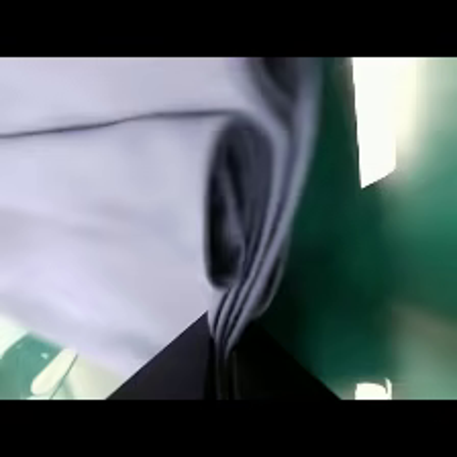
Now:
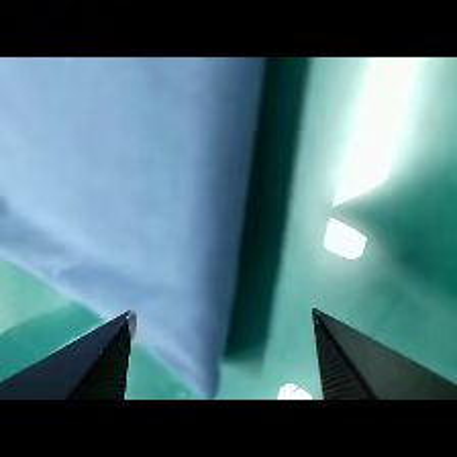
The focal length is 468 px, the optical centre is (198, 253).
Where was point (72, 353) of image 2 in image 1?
on the gripper
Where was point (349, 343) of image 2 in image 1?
on the gripper
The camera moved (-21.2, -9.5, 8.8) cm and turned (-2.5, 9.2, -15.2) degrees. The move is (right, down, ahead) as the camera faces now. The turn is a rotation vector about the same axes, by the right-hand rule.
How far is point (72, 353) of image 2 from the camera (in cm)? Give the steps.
Same point in image 1: it moves with the camera, so can't triangulate
Depth by eye: about 12.7 cm
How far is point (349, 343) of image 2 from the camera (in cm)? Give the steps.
Same point in image 1: it moves with the camera, so can't triangulate
Depth by eye: about 14.3 cm
